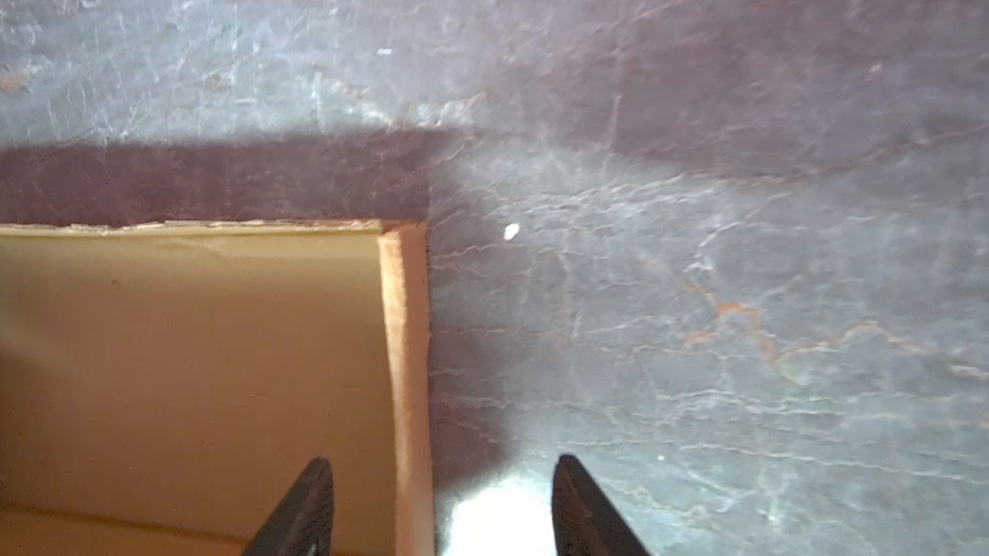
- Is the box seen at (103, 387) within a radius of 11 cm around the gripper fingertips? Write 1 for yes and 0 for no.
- 0
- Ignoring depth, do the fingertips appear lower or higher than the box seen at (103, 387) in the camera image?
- lower
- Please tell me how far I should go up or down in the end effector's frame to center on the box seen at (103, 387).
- down: 9.7 cm
